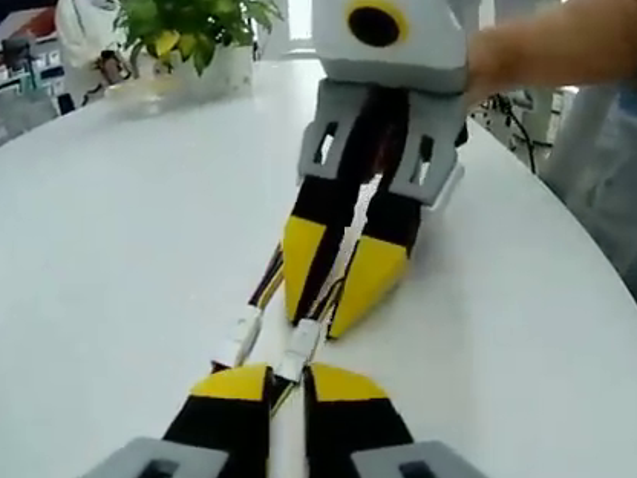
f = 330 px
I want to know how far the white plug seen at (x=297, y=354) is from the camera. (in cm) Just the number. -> 13.2
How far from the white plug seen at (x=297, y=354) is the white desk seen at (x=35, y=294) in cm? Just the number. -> 18.0
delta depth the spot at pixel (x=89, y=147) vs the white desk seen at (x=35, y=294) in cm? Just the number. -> 26.6
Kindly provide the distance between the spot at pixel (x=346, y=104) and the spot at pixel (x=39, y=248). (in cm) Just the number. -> 26.0
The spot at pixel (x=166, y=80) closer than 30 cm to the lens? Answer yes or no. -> No.
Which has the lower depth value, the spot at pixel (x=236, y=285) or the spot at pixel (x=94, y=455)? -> spot at pixel (x=94, y=455)
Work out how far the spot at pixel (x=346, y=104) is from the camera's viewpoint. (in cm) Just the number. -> 16.4
